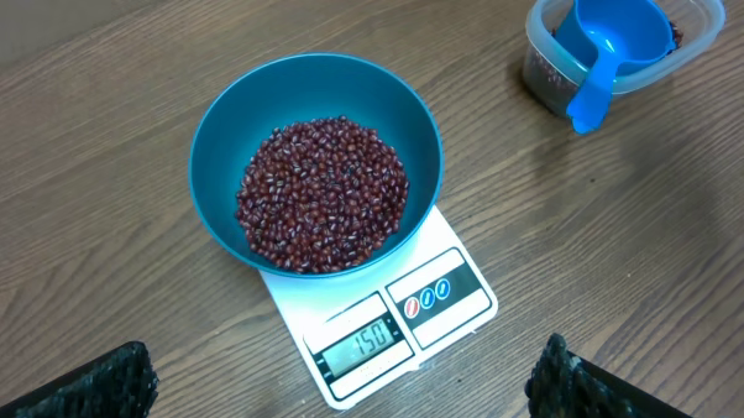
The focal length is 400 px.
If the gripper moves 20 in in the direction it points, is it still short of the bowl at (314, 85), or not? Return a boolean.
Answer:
False
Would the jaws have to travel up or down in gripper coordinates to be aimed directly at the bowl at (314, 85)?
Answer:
Up
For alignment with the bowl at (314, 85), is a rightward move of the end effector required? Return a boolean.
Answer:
False
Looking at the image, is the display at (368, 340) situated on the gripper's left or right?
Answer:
Right
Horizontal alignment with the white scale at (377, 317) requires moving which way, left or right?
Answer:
Right
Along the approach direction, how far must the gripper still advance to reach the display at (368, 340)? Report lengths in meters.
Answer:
Roughly 0.163 m
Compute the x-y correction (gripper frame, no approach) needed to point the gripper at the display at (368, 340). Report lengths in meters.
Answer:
Right by 0.015 m; down by 0.141 m
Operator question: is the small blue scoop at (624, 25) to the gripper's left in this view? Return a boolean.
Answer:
False
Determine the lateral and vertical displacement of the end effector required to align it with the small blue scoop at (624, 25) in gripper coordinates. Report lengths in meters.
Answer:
Right by 0.255 m; up by 0.075 m
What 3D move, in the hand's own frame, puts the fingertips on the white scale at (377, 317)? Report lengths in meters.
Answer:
Right by 0.021 m; down by 0.128 m; forward by 0.174 m
